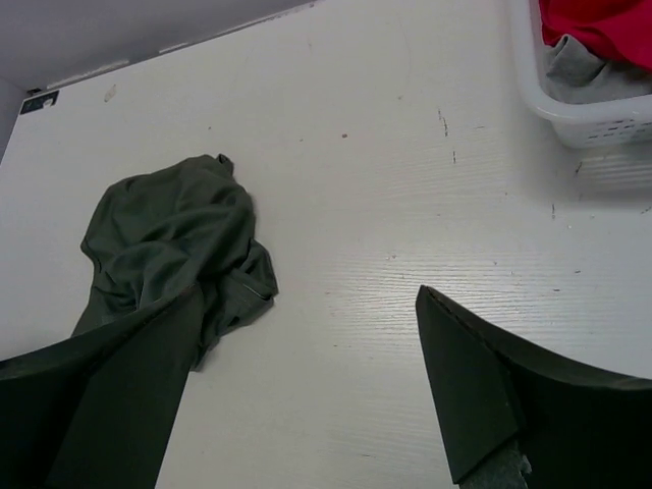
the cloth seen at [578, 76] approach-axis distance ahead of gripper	24.3 centimetres.
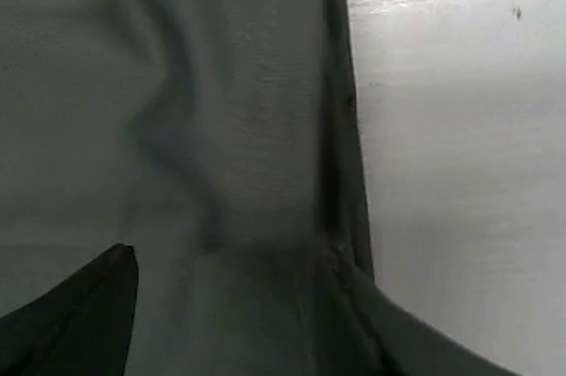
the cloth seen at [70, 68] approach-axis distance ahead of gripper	7.5 centimetres.
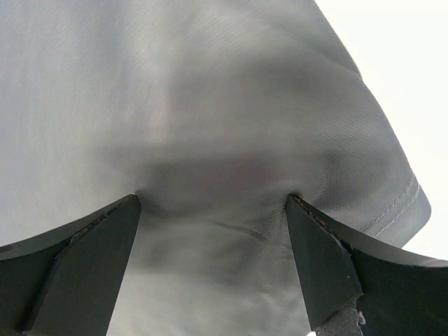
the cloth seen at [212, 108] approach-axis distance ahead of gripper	2.5 centimetres.
